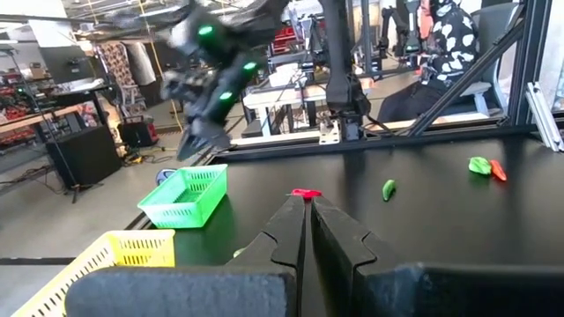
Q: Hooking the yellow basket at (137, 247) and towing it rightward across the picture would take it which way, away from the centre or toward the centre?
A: toward the centre
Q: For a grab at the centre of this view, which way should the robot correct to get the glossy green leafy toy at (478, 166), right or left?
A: right
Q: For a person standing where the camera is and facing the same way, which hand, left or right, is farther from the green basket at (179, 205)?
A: right
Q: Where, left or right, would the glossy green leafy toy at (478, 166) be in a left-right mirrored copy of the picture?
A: left
